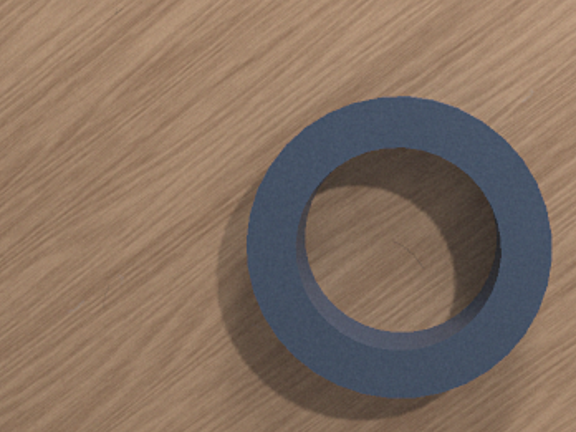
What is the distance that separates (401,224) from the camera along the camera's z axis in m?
0.338

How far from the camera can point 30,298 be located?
0.368 meters

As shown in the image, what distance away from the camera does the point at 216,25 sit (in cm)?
33.8

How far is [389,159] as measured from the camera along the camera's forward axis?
0.335 meters

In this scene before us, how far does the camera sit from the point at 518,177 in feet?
0.997
